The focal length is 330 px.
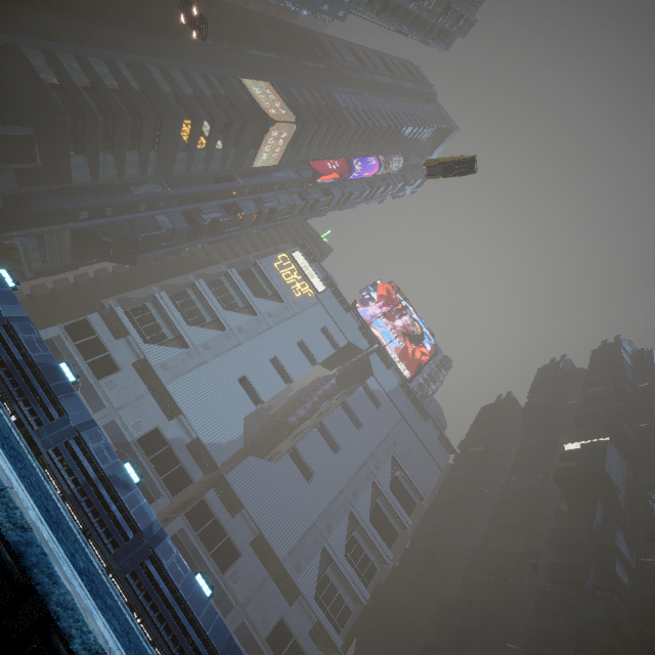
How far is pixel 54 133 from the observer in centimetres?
3167

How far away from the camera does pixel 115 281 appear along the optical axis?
2261 inches

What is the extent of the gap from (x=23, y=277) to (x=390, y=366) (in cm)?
5704

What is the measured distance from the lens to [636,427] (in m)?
49.7

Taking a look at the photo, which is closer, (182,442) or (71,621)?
(71,621)

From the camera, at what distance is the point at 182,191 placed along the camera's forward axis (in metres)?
45.7

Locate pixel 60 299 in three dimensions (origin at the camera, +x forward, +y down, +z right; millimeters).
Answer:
(53125, -4565, -43247)

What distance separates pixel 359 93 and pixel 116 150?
176 ft

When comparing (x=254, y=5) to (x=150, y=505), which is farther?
(x=254, y=5)

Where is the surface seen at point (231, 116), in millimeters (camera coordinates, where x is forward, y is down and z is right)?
(43969, -28374, -12847)

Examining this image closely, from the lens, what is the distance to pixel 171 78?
40969 millimetres

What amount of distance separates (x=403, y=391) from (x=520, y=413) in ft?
112

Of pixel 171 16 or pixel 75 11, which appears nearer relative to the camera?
pixel 75 11

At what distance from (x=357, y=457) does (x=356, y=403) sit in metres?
8.61

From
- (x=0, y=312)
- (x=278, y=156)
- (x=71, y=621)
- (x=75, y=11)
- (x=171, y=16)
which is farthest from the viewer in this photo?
(x=278, y=156)

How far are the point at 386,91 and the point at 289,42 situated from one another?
30.6 meters

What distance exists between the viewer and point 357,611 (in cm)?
4397

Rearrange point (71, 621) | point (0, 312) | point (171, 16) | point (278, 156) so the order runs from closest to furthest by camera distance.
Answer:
point (71, 621) < point (0, 312) < point (171, 16) < point (278, 156)

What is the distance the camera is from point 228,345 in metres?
47.8

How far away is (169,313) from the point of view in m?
45.2

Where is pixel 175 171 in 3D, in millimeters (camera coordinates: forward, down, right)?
(45250, -21564, -20999)

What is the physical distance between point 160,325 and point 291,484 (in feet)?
90.9

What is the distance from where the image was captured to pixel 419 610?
4516 cm
